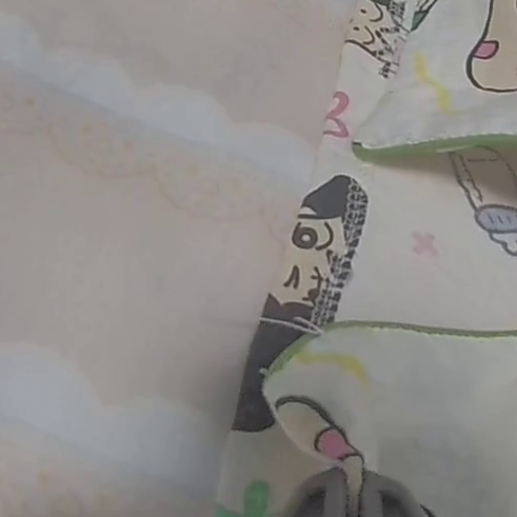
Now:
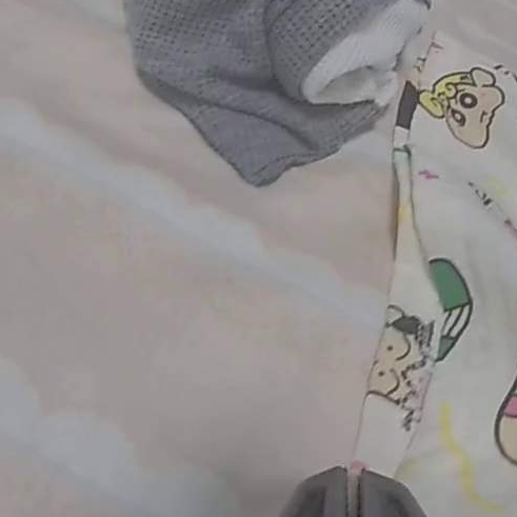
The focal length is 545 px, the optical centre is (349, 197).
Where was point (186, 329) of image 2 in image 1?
out of view
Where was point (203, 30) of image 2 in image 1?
out of view
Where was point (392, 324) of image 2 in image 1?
out of view
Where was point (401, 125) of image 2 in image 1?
out of view
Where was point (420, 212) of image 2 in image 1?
out of view
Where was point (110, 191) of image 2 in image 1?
out of view
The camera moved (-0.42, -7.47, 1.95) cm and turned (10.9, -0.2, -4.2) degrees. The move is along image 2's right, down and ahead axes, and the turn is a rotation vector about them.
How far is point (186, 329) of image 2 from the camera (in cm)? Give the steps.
Same point in image 1: out of view, so can't triangulate
Estimated depth ≈ 15.0 cm
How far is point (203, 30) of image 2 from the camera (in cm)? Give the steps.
Same point in image 1: out of view, so can't triangulate
Estimated depth ≈ 19.1 cm
